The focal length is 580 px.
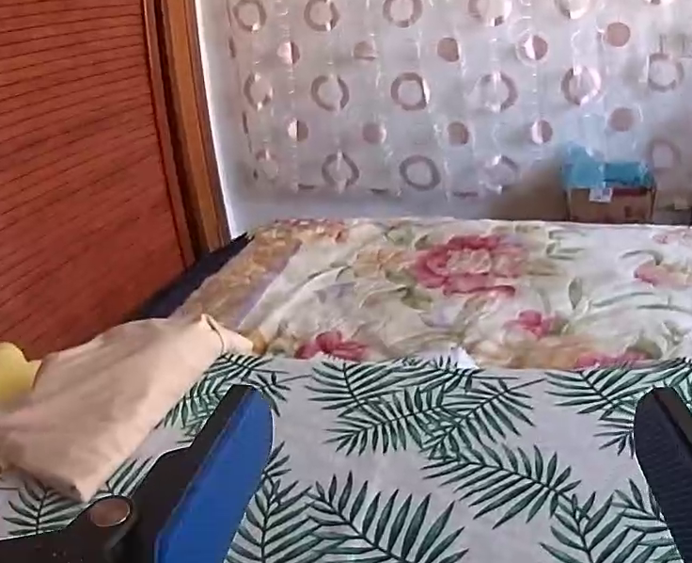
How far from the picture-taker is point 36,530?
1.211 feet

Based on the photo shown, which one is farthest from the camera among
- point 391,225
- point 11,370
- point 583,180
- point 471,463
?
point 583,180

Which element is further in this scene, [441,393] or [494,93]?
[494,93]

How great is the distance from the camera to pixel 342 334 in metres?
1.083

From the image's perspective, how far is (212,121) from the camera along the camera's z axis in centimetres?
233.9

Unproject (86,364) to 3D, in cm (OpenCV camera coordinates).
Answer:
(-23.9, 7.7, 48.9)

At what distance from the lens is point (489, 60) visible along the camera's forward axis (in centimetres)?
188.1

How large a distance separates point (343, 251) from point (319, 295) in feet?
0.708

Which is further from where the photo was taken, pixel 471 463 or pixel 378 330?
pixel 378 330

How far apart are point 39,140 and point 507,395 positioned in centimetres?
97.6

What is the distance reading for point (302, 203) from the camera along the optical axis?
2.360 meters

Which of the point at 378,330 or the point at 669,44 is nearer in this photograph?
the point at 378,330

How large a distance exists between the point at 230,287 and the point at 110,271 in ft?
0.901

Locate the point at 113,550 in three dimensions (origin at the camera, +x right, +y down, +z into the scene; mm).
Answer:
(-35, 38, 73)

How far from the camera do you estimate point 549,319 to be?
3.358ft

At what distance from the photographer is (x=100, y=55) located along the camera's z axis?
1.112 metres

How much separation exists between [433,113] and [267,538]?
188.2cm

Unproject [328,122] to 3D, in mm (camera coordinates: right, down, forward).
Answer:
(-77, -602, 2176)

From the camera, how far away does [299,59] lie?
2104 mm

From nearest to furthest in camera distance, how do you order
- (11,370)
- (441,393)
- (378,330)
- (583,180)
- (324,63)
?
(441,393) → (11,370) → (378,330) → (583,180) → (324,63)

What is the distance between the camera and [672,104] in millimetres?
1704

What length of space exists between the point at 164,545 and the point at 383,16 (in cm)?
210.5

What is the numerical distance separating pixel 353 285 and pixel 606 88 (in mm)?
1224
